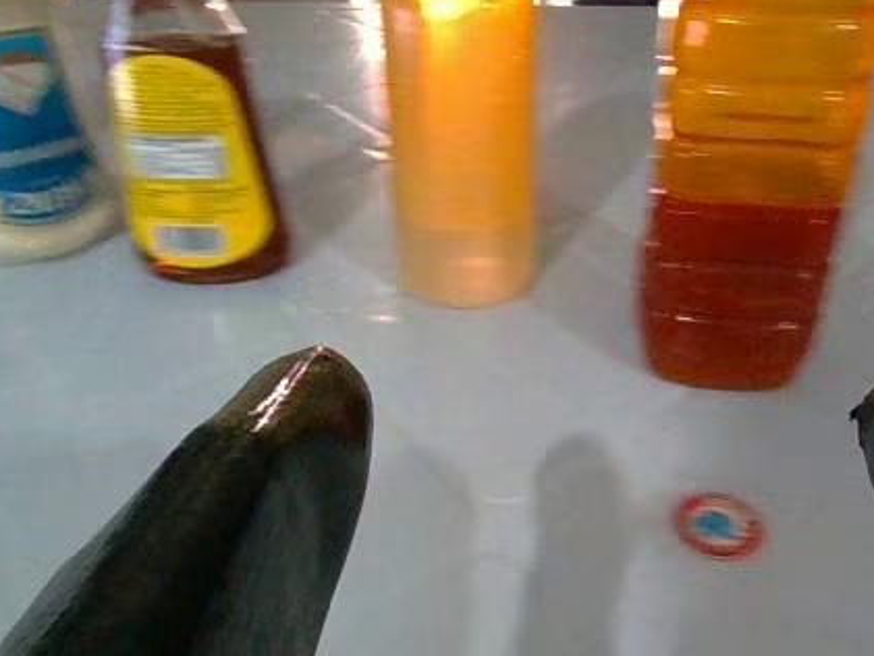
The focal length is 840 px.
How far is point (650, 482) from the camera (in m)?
0.219
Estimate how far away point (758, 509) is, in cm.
21.1
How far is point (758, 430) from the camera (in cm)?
23.8
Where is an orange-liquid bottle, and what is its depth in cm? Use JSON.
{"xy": [775, 106], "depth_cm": 22.0}
